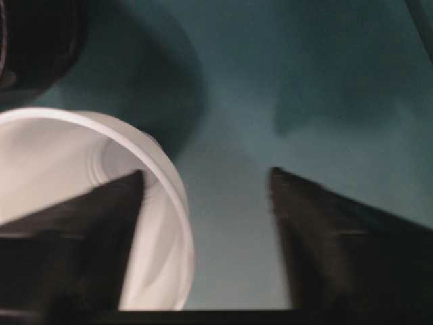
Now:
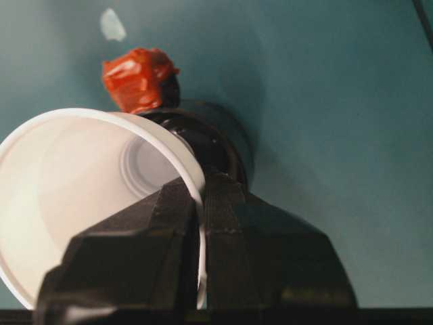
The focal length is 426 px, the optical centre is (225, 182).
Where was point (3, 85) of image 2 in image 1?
out of view
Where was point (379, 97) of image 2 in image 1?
out of view
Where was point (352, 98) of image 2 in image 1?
out of view
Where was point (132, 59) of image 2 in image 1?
out of view
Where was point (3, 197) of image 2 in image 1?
out of view
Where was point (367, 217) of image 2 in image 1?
[258, 75]
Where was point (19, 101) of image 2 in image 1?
out of view
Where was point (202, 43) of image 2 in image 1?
out of view
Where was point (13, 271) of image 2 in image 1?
out of view
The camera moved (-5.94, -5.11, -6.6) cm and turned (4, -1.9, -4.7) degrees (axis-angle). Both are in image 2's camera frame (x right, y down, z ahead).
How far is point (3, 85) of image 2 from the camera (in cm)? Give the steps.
Same point in image 1: out of view, so can't triangulate
Depth by eye ≈ 25.4 cm
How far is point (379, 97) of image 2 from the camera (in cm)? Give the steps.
Same point in image 1: out of view, so can't triangulate
Depth by eye ≈ 22.8 cm
